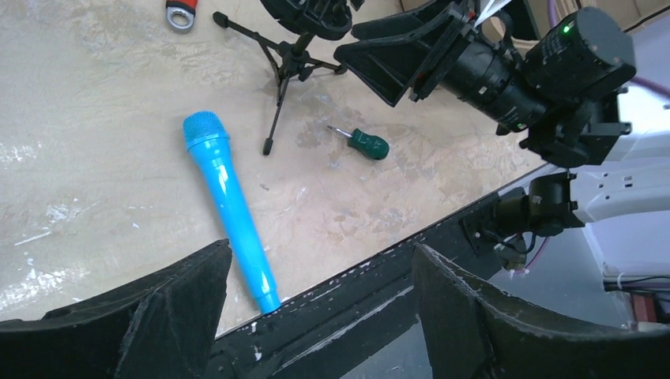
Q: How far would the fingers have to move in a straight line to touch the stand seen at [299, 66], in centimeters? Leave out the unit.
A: 33.3
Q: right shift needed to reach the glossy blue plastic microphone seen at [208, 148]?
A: no
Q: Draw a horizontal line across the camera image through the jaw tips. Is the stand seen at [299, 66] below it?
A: no
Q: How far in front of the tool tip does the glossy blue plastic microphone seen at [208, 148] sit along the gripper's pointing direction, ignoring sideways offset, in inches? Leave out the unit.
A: 7.8
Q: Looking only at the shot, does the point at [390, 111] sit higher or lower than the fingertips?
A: higher
